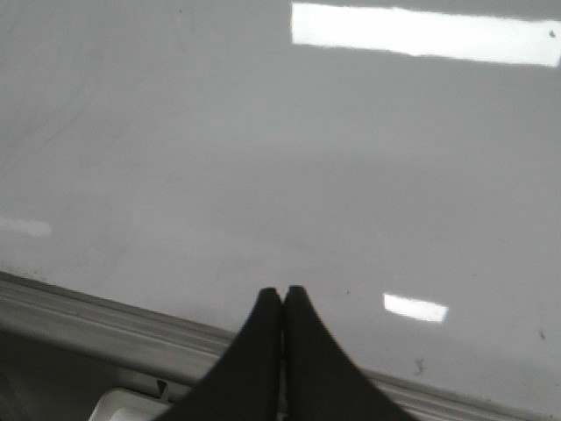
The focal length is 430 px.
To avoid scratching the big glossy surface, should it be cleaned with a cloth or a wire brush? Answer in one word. Cloth
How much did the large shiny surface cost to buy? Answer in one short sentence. I can't tell its price from a photo.
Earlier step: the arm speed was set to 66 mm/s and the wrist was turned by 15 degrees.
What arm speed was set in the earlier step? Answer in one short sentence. The arm speed was set to 66 mm/s.
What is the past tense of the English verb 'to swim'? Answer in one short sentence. The past tense of 'to swim' is 'swam'.
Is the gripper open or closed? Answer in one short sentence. The gripper looks closed, with its dark fingertips together.
distance the surface at [456, 338] and the board near [263, 157]
(Unit: millimetres) Tell me briefly. Best guess: 93 mm.
